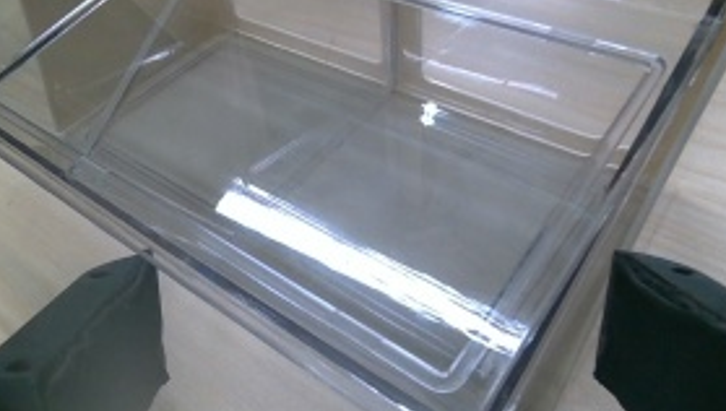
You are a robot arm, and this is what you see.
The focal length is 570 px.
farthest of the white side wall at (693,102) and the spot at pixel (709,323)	the white side wall at (693,102)
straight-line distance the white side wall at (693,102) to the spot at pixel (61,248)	24.2cm
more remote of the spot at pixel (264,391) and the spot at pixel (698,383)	the spot at pixel (264,391)
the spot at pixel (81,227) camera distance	25.3cm
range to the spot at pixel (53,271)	23.7cm
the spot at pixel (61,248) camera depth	24.6cm
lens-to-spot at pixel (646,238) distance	22.7cm
